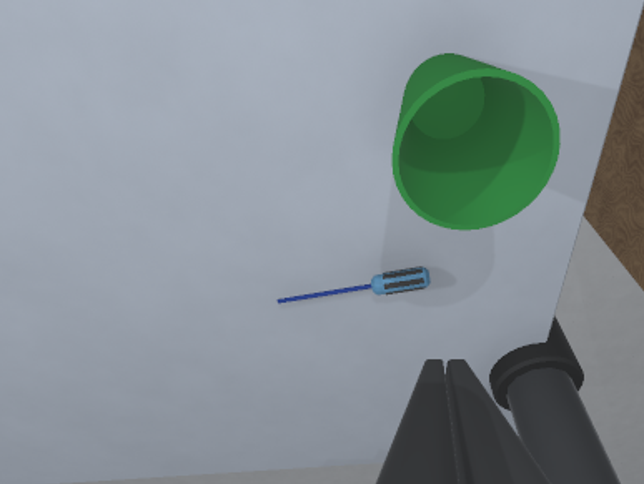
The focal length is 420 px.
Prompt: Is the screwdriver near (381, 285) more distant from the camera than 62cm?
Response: No

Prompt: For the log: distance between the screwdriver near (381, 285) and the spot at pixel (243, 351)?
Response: 15.6cm

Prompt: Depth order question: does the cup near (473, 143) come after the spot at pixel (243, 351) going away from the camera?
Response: No

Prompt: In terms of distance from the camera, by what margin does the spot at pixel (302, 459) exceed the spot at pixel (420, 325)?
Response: 13.9cm

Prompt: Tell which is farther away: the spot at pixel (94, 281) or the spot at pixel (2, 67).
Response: The spot at pixel (94, 281)

